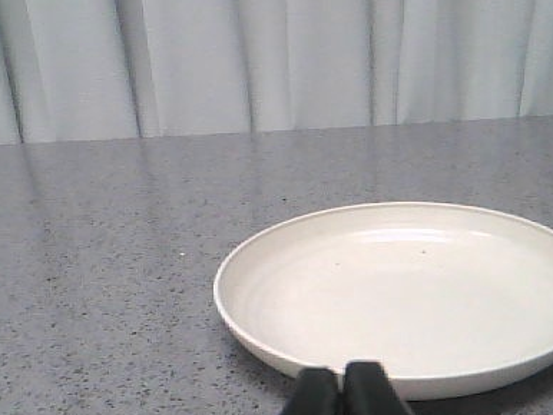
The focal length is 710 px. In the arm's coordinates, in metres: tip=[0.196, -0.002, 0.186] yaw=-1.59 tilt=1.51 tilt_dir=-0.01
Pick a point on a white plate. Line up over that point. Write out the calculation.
White plate: at (466, 298)
Going straight down, the gripper lands: below the picture
Error right in the picture ≈ 0.068 m
Error up in the picture ≈ 0.237 m
Picture right, in the arm's axes = (cos(yaw), sin(yaw)) = (cos(-1.59), sin(-1.59)) = (-0.019, -1.000)
Picture up, in the arm's axes = (-sin(yaw), cos(yaw)) = (1.000, -0.019)
Move = error right · picture right + error up · picture up = 0.068 · (-0.019, -1.000) + 0.237 · (1.000, -0.019) = (0.236, -0.073) m
New position = tip + move = (0.196, -0.002) + (0.236, -0.073) = (0.432, -0.075) m
Length of the move = √(0.236² + (-0.073)²) = 0.247 m
Lined up to begin with (within 0.02 m)? 0.247 ≥ 0.02, so no
